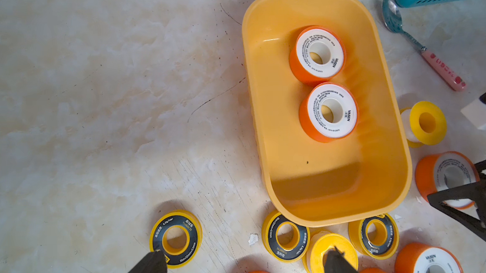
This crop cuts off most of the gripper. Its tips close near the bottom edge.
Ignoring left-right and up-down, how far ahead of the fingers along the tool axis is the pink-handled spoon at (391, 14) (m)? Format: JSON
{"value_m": 0.308}
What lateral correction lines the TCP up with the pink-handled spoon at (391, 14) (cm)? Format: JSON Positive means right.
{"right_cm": 23.1}
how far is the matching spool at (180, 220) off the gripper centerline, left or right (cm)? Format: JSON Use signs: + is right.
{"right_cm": -6.4}
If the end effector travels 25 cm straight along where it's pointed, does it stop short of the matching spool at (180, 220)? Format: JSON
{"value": false}
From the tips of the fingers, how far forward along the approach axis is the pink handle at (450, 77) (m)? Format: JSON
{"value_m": 0.263}
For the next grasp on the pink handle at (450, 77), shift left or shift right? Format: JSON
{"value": "right"}
